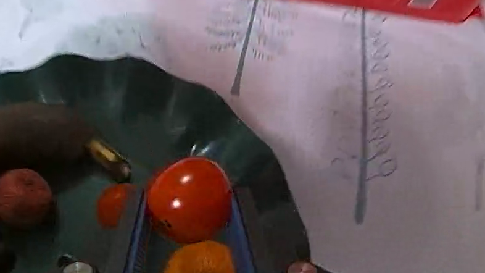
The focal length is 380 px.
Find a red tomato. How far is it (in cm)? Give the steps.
Position in the image: (187, 199)
Edges: (155, 223), (227, 179)
Size in pixels = √((227 − 155)² + (223 − 179)²) = 84 px
Physical size ≈ 2.6 cm
Distance = focal length × physical size / size in pixels = 380 × 2.6 / 84 = 11.8 cm
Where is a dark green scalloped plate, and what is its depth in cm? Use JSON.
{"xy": [157, 118], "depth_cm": 20.8}
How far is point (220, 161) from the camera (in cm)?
19.3
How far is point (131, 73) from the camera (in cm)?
21.2
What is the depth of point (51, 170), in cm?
20.2
